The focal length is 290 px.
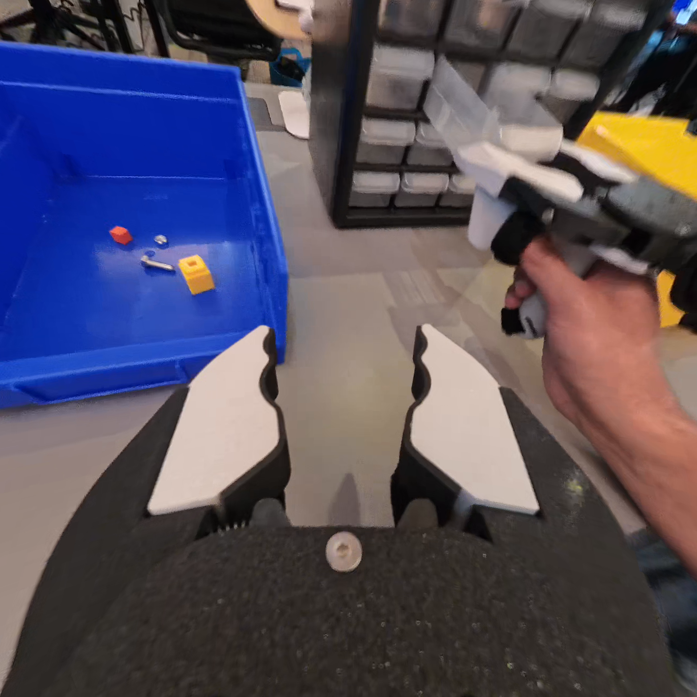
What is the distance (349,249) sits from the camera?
12.84 inches

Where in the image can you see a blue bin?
[264, 226]

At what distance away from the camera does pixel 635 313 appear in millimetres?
174

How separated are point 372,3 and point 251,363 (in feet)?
0.841

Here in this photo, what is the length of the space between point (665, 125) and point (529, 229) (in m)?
0.487

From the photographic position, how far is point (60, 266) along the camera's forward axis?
250 mm

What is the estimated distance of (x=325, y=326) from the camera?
0.867ft

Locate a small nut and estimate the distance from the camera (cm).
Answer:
[161,239], 27.8 cm

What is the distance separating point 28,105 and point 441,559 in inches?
17.75

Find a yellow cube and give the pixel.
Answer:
(196, 273)

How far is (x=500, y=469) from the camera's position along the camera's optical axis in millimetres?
66

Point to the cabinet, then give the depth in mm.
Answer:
(339, 151), 273 mm

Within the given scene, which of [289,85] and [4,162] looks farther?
[289,85]

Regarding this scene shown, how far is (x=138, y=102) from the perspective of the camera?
11.09 inches

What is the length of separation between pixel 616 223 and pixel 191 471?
22.2cm

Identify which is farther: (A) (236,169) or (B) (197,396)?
(A) (236,169)

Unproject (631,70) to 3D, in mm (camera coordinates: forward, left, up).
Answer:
(2843, -2755, 2698)

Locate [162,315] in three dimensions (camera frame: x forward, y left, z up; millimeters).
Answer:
(241, 153, 27)

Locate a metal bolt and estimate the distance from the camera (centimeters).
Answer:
(153, 264), 25.8 centimeters

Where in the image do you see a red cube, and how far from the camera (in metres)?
(120,234), 0.265 metres

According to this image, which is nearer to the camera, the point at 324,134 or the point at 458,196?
the point at 324,134

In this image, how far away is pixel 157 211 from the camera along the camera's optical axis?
1.004 feet

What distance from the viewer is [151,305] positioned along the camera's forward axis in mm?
244
